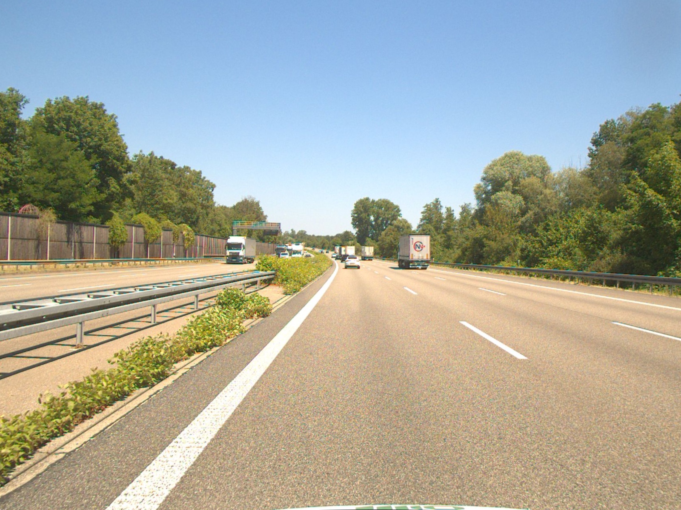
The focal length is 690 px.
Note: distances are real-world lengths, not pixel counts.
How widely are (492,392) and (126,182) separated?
69.5 m

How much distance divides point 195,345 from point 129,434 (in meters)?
4.62

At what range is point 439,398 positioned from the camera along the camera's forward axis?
7.45 meters

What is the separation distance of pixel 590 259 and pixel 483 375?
142ft

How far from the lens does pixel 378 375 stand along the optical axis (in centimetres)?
897

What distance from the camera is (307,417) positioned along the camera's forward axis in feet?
21.5

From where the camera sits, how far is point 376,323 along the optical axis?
624 inches

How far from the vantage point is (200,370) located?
9.13 meters

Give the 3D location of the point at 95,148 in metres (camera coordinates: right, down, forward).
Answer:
(-23.09, -9.59, 66.10)

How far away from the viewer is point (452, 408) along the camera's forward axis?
6.95m

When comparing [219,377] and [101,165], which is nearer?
[219,377]

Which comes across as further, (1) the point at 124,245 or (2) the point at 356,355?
(1) the point at 124,245

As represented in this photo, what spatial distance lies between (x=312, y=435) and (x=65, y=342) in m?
7.10

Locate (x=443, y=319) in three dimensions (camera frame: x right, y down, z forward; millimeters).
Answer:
(2527, 1515, 16787)

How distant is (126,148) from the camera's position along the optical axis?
69.5m

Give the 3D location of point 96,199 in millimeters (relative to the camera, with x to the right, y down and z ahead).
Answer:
(-21208, -4636, 60928)

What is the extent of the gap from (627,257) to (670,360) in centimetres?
3259

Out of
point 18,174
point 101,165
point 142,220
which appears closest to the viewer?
point 18,174

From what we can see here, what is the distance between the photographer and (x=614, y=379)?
868 cm

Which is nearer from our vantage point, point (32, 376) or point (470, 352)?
point (32, 376)

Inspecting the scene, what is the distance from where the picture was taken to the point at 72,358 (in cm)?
1003

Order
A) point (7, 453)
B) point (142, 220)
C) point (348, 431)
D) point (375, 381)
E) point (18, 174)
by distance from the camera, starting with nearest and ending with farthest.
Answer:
1. point (7, 453)
2. point (348, 431)
3. point (375, 381)
4. point (18, 174)
5. point (142, 220)

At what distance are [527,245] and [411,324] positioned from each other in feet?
172
